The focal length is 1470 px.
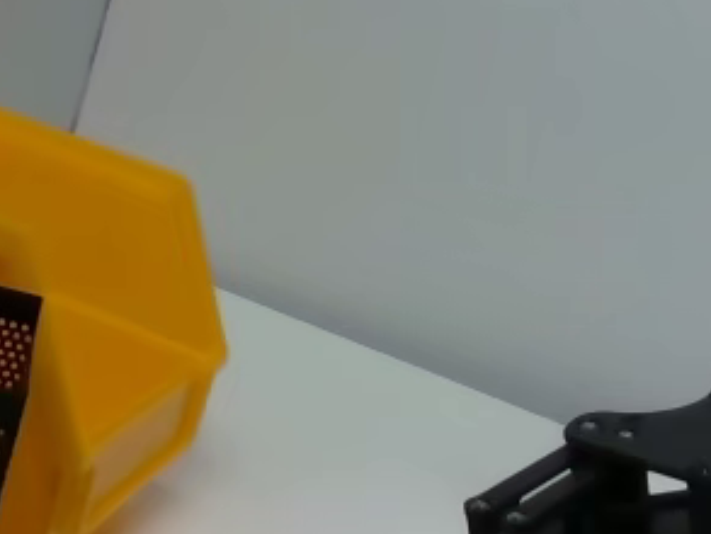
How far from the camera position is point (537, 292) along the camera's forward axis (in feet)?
2.825

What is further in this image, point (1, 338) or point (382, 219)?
point (382, 219)

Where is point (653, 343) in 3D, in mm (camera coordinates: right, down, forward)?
(166, 42, 856)

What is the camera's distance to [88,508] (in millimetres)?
454

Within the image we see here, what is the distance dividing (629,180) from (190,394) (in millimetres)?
376

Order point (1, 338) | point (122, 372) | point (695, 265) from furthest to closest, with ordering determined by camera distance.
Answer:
point (695, 265) > point (122, 372) > point (1, 338)

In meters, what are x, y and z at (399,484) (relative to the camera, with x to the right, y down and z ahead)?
(0.019, 0.096, 0.672)

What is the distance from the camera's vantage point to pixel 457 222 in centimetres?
86.1

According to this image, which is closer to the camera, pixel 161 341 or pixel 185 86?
pixel 161 341

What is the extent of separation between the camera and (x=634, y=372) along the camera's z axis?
0.861m

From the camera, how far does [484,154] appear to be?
2.787 feet

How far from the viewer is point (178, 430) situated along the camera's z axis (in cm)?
54.5

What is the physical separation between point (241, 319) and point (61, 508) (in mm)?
393

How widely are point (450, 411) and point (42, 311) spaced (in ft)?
1.351

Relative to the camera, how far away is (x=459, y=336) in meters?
0.875

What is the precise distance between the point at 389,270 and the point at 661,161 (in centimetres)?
16.5

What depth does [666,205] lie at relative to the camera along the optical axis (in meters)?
0.839

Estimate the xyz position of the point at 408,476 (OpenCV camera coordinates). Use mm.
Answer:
(24, 94, 683)

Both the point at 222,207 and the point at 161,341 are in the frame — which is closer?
the point at 161,341

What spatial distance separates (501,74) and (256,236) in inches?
6.86

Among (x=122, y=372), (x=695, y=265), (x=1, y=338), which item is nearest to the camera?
(x=1, y=338)

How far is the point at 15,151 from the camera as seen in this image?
1.821ft

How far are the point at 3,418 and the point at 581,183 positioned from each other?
556mm
